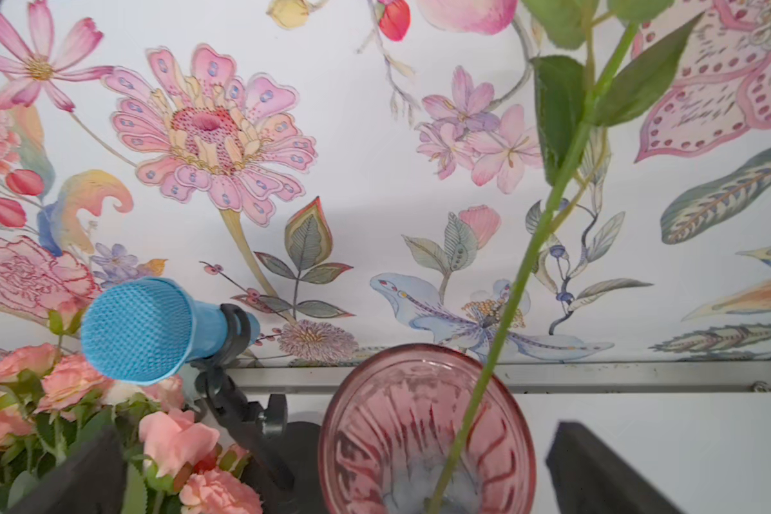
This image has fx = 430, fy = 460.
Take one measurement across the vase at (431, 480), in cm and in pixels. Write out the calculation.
Real size: about 9.4 cm
Edges: (321, 480), (535, 480)
Apparent size = 535 - 321 = 214 px
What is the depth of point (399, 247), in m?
0.37
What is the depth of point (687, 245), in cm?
33.1
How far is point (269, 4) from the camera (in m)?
0.25
